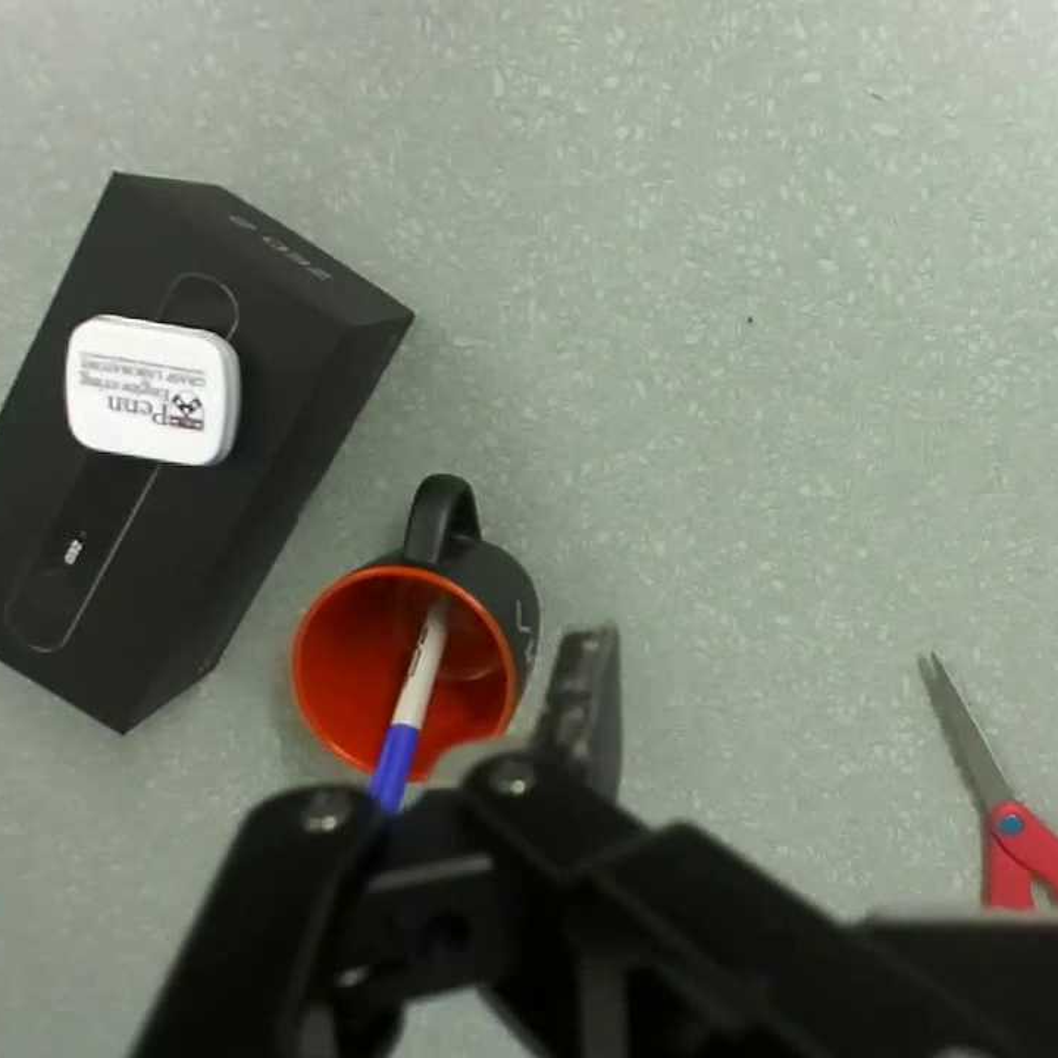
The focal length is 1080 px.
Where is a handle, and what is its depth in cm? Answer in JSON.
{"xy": [441, 523], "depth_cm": 41.4}
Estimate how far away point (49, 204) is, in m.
0.470
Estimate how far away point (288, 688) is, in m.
0.516
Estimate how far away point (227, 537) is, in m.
0.419
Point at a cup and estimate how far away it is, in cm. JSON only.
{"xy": [356, 637], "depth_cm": 45.5}
